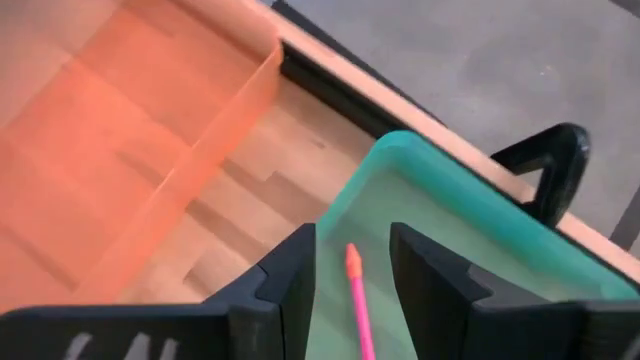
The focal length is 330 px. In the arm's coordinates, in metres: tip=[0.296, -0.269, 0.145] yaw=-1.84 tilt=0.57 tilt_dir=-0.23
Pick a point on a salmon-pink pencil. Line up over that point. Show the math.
Salmon-pink pencil: at (354, 260)
Where the gripper would land: (345, 244)
Gap right in the image ~ 0.007 m
Gap up in the image ~ -0.013 m
Image right, in the arm's axes = (cos(yaw), sin(yaw)) = (cos(-1.84), sin(-1.84)) = (-0.266, -0.964)
Image up, in the arm's axes = (-sin(yaw), cos(yaw)) = (0.964, -0.266)
Move = gap right * image right + gap up * image up = 0.007 * (-0.266, -0.964) + (-0.013) * (0.964, -0.266) = (-0.014, -0.003) m
Goal = tip + move = (0.296, -0.269) + (-0.014, -0.003) = (0.282, -0.272) m
Length of the move = sqrt((-0.014)**2 + (-0.003)**2) = 0.014 m
Lined up before moving (within 0.02 m)? 0.014 < 0.02, so yes
